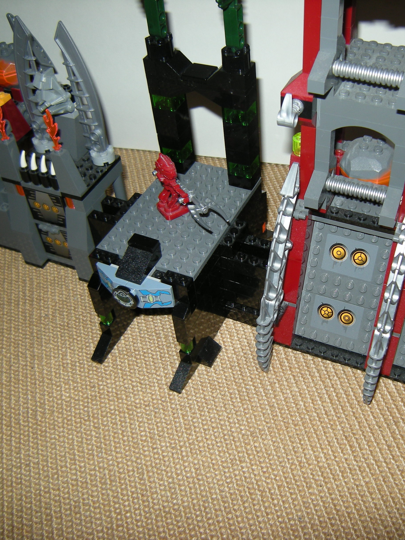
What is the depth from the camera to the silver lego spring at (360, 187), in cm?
30.7
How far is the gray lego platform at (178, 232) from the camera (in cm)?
36.1
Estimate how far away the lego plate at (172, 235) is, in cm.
36.1
